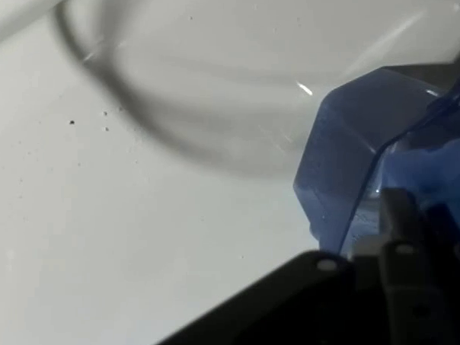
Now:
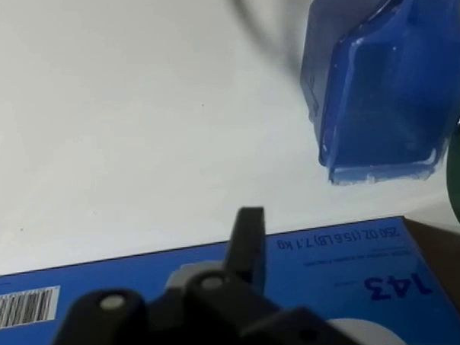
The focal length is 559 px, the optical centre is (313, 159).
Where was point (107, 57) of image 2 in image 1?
[137, 235]
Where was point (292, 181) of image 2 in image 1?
hidden
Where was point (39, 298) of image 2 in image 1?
out of view
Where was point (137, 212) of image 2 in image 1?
out of view
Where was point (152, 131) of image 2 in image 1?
[193, 296]
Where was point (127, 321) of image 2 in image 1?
on the gripper
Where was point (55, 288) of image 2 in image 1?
out of view
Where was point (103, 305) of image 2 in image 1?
on the gripper
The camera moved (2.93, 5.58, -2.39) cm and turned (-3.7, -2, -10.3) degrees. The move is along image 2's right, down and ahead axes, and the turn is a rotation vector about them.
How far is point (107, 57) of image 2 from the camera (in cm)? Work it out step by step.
In image 1: (137, 235)
Lens distortion: small
Corrected for the turn = (137, 235) rotated by (3.7, 2, 10.3) degrees = (152, 168)
Shift in y = 168 - 57 = 111 px
Pixels from centre = 168 - 159 = 9 px
Depth = (focal length * move down - pixels from centre * move ahead) / shift = (559 * 5.58 - 9 * (-2.39)) / 111 = (3119.22 - (-21.51)) / 111 = 3140.73 / 111 = 28.3 cm
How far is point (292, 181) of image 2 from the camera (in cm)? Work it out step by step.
In image 1: hidden, so can't triangulate
Estimated depth ~ 36.0 cm
